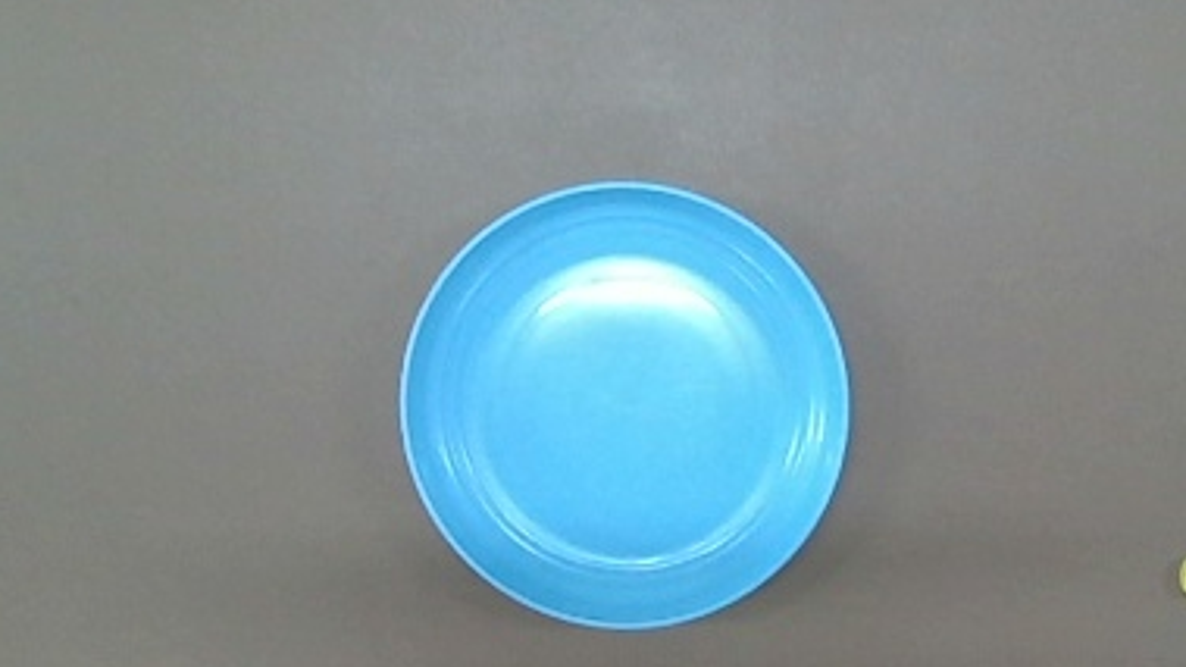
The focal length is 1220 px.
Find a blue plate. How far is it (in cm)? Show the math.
Pixel: (624, 399)
Opposite edges: (402, 405), (846, 405)
Size in the image = 846 − 402 = 444 px
Actual size ≈ 19.7 cm
Distance = focal length × actual size ÷ size in the image = 1220 × 19.7 ÷ 444 = 54.1 cm
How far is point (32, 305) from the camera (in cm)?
55.1
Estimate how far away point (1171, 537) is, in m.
0.575
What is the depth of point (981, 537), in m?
0.574
